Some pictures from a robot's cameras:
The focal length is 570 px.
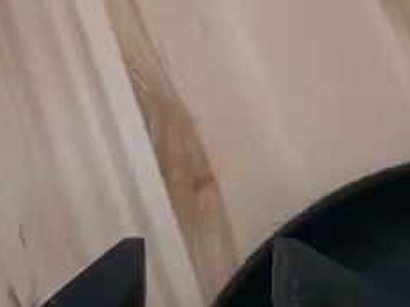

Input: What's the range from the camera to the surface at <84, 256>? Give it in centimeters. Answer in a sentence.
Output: That's 17.0 centimeters.
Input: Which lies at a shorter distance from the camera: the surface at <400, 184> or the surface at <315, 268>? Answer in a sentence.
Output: The surface at <315, 268> is nearer.
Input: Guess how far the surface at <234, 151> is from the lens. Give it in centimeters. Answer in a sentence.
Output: It's roughly 18.9 centimeters from the lens.
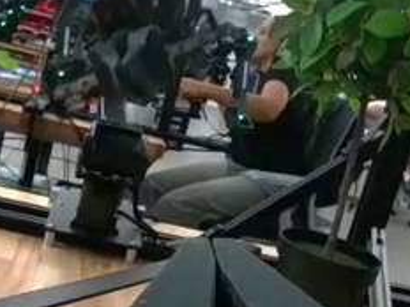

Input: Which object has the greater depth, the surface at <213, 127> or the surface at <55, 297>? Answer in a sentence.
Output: The surface at <213, 127> lies farther out.
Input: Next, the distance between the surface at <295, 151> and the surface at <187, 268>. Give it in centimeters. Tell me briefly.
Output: About 217.7 centimeters apart.
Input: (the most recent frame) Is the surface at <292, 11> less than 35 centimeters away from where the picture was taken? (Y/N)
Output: N
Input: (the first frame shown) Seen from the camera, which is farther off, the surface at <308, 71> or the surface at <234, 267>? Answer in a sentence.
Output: That would be the surface at <308, 71>.
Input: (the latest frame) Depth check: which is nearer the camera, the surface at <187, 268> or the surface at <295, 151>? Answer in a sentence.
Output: The surface at <187, 268> sits closer.
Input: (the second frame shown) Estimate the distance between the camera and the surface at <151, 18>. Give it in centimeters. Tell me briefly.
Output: Close to 62.3 centimeters.
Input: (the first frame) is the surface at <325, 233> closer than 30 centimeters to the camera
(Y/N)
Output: Y
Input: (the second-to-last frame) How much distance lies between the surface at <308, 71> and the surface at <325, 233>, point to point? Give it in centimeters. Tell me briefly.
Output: approx 6.0 centimeters
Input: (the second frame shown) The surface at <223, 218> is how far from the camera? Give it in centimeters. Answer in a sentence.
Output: It's roughly 211.4 centimeters from the lens.
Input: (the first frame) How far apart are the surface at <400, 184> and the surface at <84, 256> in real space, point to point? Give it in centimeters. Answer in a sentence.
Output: That's roughly 9.9 centimeters.
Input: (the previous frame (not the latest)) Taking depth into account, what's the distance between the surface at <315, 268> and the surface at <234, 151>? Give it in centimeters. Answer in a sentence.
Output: I'd say 10.1 centimeters.
